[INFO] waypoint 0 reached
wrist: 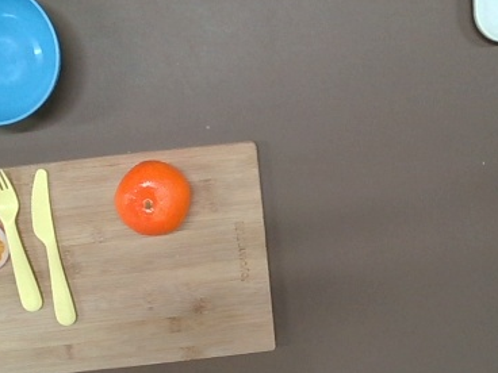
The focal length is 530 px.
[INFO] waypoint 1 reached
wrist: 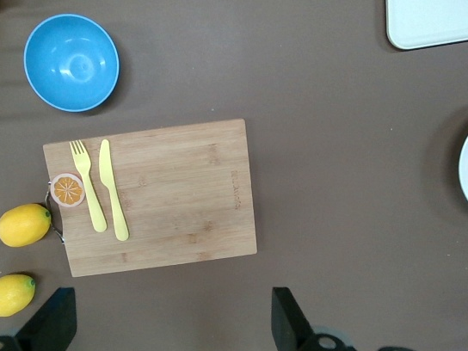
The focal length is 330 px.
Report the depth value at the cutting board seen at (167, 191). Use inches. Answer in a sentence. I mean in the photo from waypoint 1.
The distance from the camera to the cutting board seen at (167, 191) comes out to 22.0 inches.
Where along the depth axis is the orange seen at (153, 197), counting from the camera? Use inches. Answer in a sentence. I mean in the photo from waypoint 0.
The camera sees the orange seen at (153, 197) at a depth of 19.9 inches.
